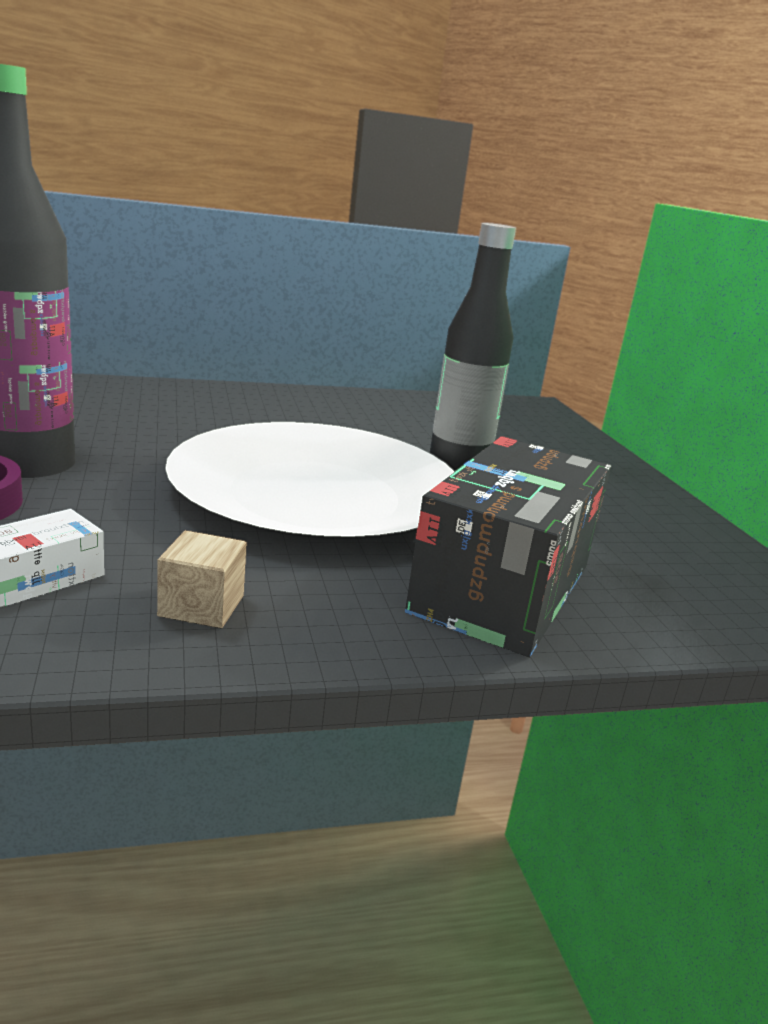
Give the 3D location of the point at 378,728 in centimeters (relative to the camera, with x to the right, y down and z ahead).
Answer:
(-0.9, 36.7, 136.8)

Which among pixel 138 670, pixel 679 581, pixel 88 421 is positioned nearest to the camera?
pixel 138 670

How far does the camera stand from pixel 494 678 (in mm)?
481

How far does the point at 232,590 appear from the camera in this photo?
0.502 meters

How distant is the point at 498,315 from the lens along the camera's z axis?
70.7 centimetres

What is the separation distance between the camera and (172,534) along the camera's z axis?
1.970 ft

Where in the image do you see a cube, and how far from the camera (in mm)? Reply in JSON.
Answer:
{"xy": [201, 579], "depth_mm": 482}

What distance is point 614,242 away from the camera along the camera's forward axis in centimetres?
375.4

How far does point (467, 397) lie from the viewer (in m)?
0.728

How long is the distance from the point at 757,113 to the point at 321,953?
346.0 centimetres

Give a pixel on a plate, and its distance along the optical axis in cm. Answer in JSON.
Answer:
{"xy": [307, 478], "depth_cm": 72.1}

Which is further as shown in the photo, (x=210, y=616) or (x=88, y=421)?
(x=88, y=421)

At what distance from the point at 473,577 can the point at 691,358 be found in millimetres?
594

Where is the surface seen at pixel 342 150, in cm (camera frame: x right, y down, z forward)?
(-19.2, -167.6, 373.7)

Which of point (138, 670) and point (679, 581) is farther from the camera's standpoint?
point (679, 581)

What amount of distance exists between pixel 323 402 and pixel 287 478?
0.845 ft

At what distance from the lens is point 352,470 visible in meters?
0.752

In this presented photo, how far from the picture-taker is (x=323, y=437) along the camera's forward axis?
78.7 cm

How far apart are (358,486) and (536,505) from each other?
9.55 inches
